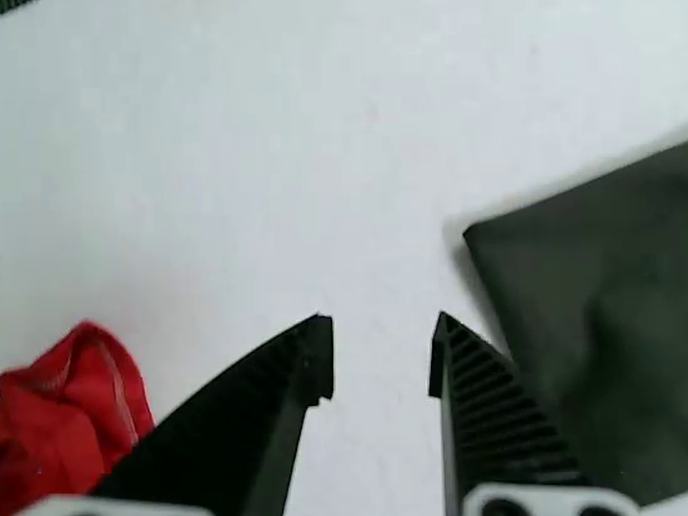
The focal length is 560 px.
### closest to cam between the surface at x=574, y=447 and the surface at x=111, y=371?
the surface at x=574, y=447

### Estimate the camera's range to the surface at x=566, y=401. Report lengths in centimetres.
approx. 28.0 centimetres

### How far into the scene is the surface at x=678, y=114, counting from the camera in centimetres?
approx. 28.9 centimetres

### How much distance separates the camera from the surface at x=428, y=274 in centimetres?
approx. 30.4 centimetres

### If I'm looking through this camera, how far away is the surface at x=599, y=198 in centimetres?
approx. 29.0 centimetres

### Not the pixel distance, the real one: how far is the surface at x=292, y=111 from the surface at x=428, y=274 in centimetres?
approx. 12.3 centimetres

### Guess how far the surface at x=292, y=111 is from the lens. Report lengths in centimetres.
approx. 32.9 centimetres

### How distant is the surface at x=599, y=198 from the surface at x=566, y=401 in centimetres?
approx. 10.6 centimetres

